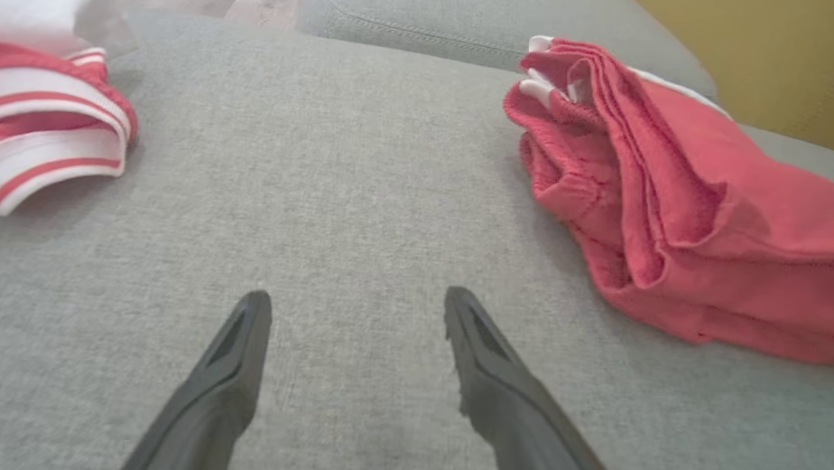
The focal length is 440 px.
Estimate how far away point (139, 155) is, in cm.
19.5
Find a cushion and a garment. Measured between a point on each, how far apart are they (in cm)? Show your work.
Cushion: at (321, 184), depth: about 19.8 cm
Garment: at (742, 255), depth: about 14.1 cm
Difference across the image: about 14.6 cm
Depth difference = 19.8 - 14.1 = 5.7 cm
Distance = sqrt(difference across the image^2 + depth difference^2) = sqrt(14.6^2 + 5.7^2) = 15.7 cm
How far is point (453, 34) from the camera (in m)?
0.49
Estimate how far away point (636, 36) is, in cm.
55.6
